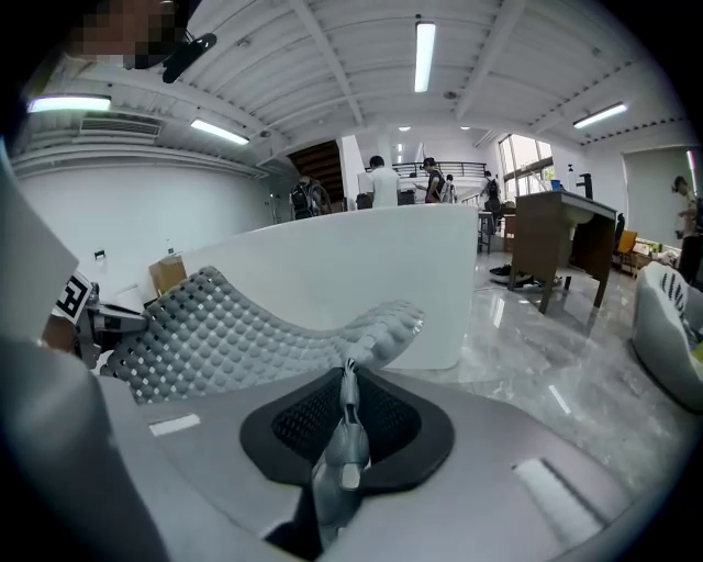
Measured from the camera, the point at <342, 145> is 2.96 m away.
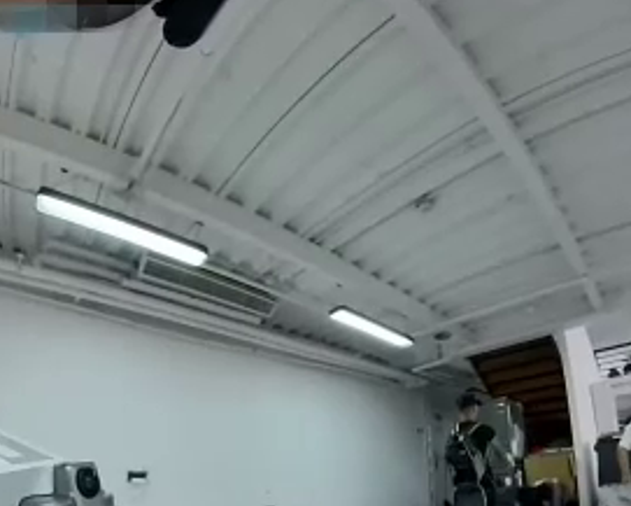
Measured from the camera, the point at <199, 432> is 3.15 m away.
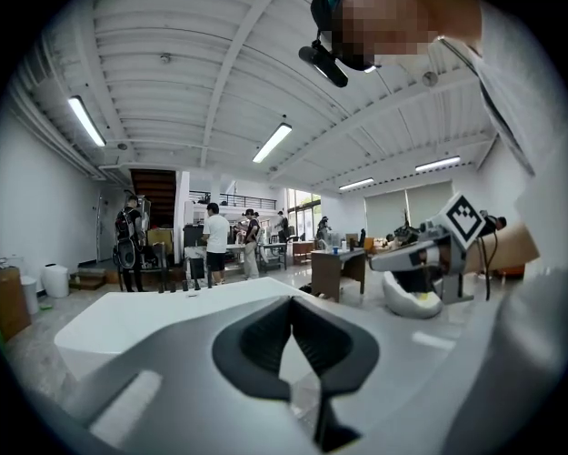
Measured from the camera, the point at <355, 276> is 2.00 m away.
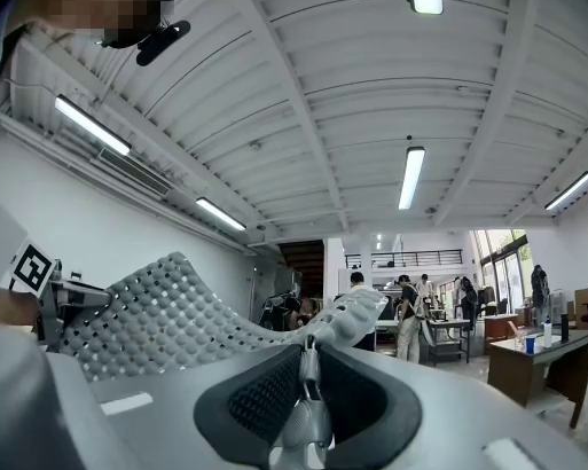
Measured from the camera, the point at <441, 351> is 2.01 m away.
